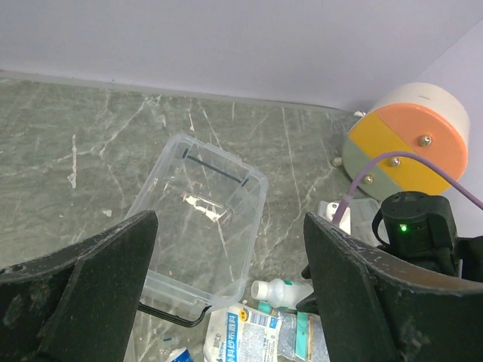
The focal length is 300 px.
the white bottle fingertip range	0.356m
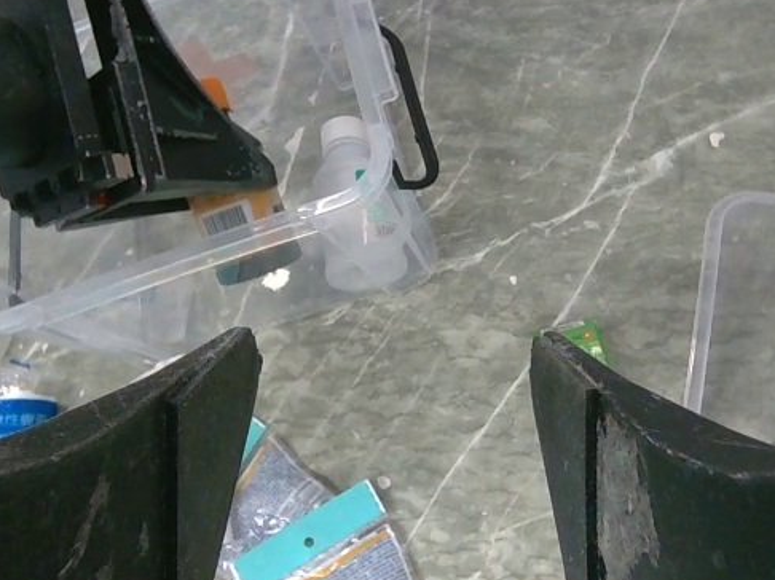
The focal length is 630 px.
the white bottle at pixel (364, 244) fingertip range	0.157m
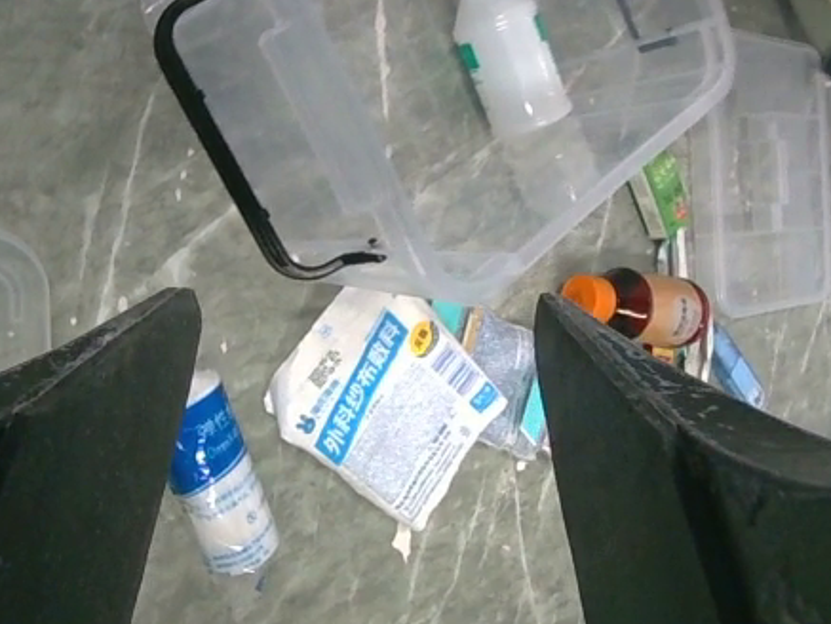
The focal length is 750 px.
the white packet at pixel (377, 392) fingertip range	0.216m
